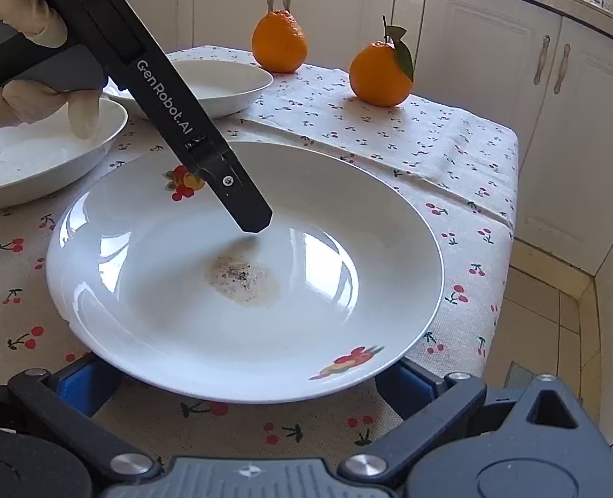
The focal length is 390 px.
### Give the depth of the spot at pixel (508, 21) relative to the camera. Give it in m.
0.834

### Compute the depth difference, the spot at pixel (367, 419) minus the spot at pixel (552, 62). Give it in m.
-0.681

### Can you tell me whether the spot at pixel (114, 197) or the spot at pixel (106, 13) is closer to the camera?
spot at pixel (106, 13)

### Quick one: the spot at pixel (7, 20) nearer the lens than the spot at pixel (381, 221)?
Yes.

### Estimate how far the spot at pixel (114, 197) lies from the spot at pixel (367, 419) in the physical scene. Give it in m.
0.153

